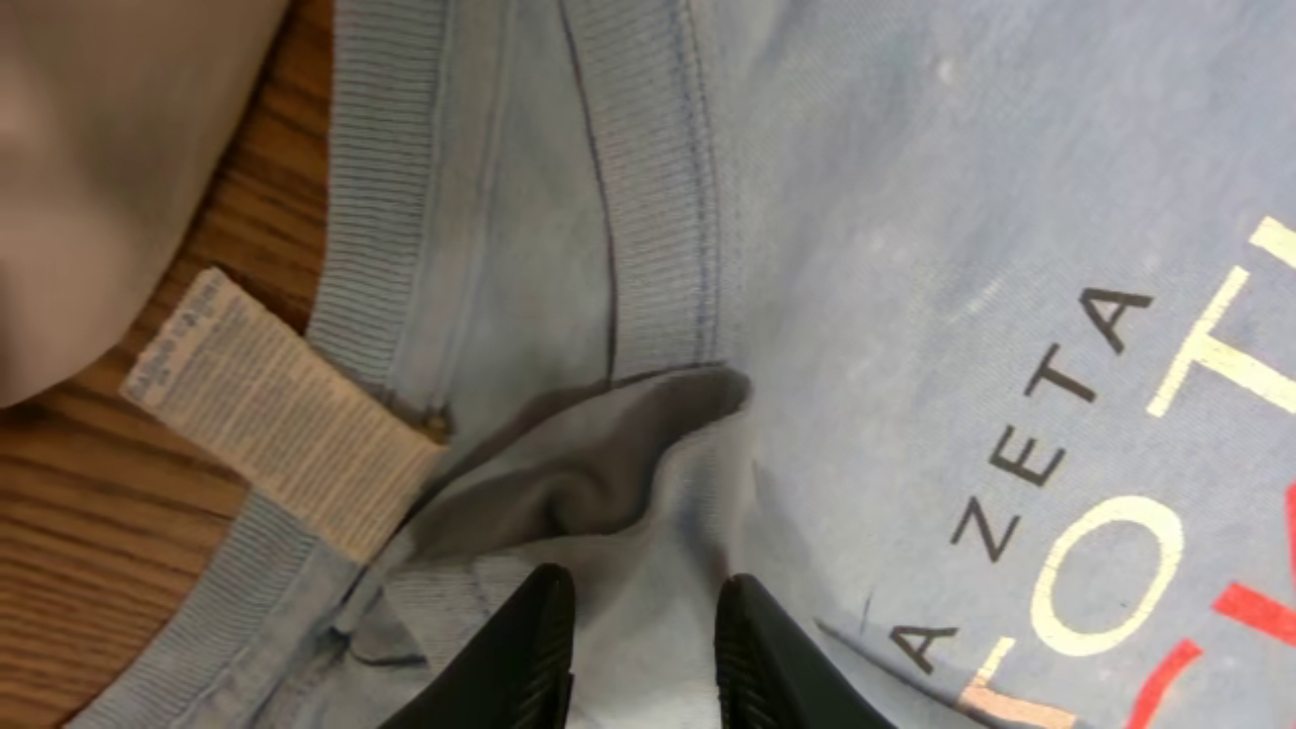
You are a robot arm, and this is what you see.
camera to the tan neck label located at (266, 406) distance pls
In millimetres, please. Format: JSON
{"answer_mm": 109}
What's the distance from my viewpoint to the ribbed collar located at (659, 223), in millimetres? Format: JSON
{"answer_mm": 108}
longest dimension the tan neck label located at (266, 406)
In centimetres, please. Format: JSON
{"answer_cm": 4.8}
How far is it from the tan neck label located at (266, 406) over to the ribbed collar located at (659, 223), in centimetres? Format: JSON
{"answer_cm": 7.2}
